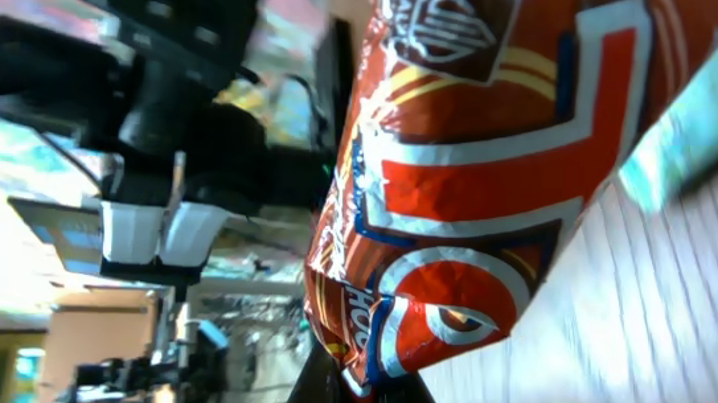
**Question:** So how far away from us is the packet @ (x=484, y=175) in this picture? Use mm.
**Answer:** Looks like 59 mm.

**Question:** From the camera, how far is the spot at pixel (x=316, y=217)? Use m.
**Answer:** Roughly 0.426 m from the viewpoint.

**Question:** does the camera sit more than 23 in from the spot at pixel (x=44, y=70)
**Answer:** nope

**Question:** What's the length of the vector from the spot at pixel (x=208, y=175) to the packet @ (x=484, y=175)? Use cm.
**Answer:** roughly 32.7 cm

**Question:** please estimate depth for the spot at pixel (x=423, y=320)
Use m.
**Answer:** Around 0.065 m.

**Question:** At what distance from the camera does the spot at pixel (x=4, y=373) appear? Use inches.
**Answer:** Close to 114.8 in.

